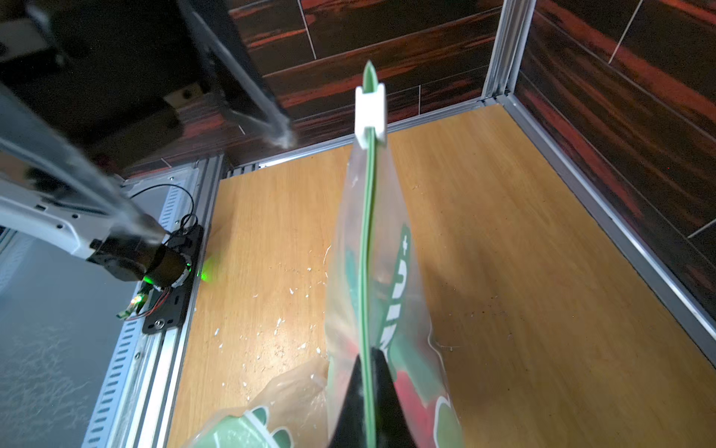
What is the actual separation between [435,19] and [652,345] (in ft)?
1.98

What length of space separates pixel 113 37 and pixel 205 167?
62.8cm

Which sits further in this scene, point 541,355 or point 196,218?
point 196,218

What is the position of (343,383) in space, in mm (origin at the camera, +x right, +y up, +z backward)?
(-12, -93, -154)

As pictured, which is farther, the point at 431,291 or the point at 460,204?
the point at 460,204

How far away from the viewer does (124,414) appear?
375 mm

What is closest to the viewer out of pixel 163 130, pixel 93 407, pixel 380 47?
pixel 163 130

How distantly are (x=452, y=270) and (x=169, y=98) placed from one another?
0.39 m

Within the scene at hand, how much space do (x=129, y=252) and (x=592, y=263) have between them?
0.69 m

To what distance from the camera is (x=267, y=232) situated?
512 millimetres

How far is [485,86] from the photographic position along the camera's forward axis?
0.62m

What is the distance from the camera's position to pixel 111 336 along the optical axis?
44.6cm

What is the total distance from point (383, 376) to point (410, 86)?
2.126ft

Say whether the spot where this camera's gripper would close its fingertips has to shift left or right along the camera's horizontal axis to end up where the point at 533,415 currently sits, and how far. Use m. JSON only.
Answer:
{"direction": "right", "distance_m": 0.202}

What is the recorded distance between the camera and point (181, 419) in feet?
1.19

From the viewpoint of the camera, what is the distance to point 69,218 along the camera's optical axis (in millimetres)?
327

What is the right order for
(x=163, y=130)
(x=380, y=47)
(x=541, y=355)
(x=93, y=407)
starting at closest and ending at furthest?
(x=163, y=130) → (x=541, y=355) → (x=93, y=407) → (x=380, y=47)

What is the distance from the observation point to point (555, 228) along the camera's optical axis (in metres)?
0.41

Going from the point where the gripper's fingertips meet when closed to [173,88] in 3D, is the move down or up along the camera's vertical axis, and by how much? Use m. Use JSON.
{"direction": "up", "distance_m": 0.116}

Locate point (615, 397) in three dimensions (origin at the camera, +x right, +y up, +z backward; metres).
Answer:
(0.295, -0.192, -0.292)

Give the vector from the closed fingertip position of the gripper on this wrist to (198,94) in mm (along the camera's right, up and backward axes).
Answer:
(-94, 118, -47)

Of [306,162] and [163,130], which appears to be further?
[306,162]

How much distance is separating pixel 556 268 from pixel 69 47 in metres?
0.51

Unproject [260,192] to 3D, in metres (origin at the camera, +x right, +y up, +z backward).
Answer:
(-0.236, 0.065, -0.577)

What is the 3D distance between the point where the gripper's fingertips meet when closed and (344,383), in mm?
74

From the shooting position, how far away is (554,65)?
1.521ft

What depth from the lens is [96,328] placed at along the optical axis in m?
0.46
